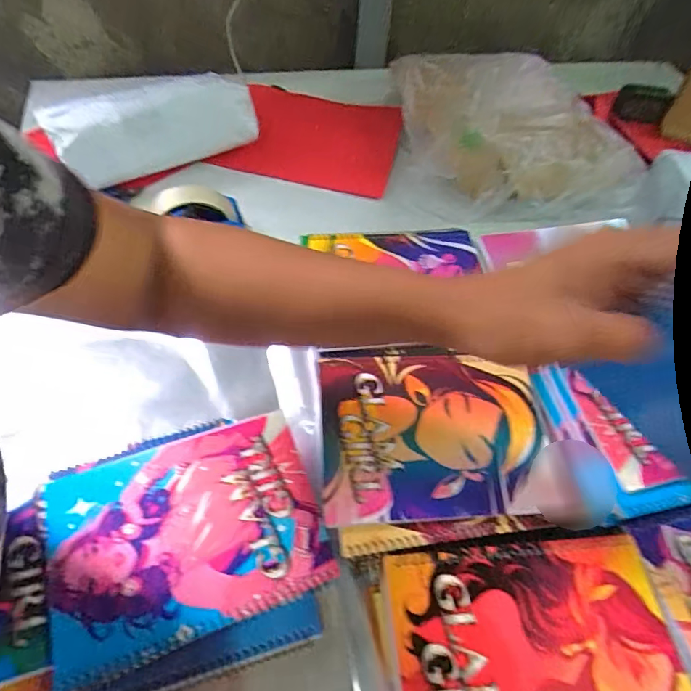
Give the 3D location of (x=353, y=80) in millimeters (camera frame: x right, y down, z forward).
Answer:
(14, -481, 811)

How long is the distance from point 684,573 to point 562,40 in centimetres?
105.3

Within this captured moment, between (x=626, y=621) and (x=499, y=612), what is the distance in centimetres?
9.3

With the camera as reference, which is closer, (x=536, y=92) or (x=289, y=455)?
(x=289, y=455)

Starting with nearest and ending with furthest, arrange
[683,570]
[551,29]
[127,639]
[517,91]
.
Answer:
[127,639] < [683,570] < [517,91] < [551,29]

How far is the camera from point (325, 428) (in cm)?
39.3

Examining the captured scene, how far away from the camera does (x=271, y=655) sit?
0.338 meters

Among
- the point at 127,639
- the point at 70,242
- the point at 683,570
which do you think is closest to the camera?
the point at 70,242

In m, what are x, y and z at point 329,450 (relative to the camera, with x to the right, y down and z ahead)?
(-0.014, 0.091, 0.389)

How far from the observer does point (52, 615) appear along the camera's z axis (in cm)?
31.1

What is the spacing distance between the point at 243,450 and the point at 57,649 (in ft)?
0.585

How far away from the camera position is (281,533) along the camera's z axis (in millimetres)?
353

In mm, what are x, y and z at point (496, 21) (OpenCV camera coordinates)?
(339, -725, 1001)

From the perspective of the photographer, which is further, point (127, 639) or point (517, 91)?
point (517, 91)

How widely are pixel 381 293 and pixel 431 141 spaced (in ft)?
1.442

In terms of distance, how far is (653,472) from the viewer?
1.257 ft

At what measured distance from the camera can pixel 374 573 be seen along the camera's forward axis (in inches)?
14.79

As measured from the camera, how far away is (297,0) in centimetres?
83.4

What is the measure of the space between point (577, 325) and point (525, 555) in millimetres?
217

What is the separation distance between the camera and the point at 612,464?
1.266 feet

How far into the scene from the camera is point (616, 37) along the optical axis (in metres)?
0.955

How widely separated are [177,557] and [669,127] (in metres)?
0.944

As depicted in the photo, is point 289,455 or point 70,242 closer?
point 70,242
